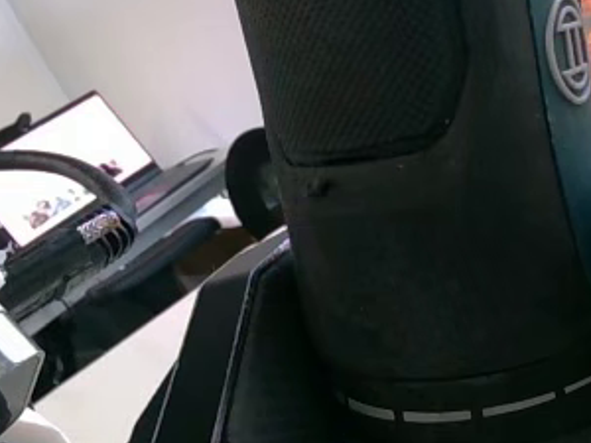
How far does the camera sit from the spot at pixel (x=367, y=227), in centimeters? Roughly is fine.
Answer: 7 cm or so.
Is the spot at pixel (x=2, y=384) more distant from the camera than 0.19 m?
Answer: No.
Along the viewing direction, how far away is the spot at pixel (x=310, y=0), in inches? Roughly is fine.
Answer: Estimated at 3 in.
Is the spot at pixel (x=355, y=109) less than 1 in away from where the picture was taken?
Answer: No.
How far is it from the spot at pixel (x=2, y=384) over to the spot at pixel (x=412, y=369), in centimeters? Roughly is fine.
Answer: They're about 8 cm apart.
